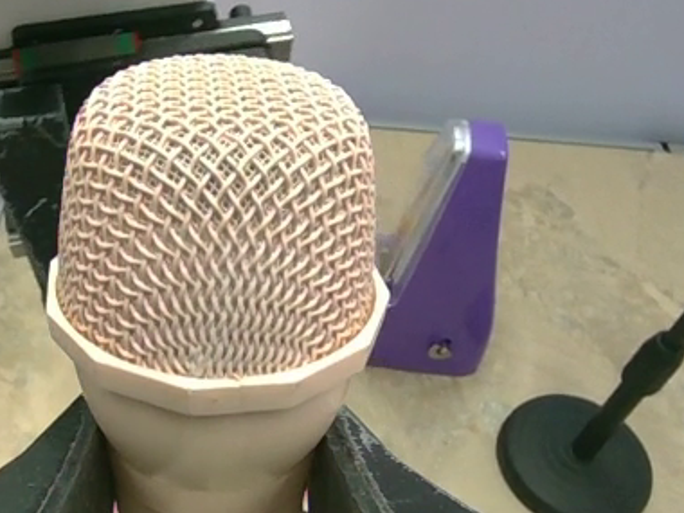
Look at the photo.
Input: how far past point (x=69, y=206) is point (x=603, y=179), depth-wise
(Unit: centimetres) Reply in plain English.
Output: Relative to point (x=69, y=206), point (x=603, y=179) is further back by 75.0 centimetres.
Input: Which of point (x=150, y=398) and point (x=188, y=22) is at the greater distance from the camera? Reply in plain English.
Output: Between point (x=150, y=398) and point (x=188, y=22), the object deeper in the scene is point (x=188, y=22).
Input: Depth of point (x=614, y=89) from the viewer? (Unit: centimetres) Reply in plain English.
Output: The range from the camera to point (x=614, y=89) is 91.1 centimetres.
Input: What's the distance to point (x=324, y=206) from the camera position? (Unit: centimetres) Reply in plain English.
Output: From the viewpoint of this photo, point (x=324, y=206) is 10.0 centimetres away.
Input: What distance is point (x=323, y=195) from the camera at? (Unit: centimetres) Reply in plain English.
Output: The z-distance from the camera to point (x=323, y=195) is 9.9 centimetres.
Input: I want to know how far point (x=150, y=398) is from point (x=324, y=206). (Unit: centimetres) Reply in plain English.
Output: Point (x=324, y=206) lies at a distance from point (x=150, y=398) of about 3.3 centimetres.
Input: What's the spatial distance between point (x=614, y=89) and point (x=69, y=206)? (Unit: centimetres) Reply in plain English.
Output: The straight-line distance between point (x=614, y=89) and point (x=69, y=206) is 88.8 centimetres.
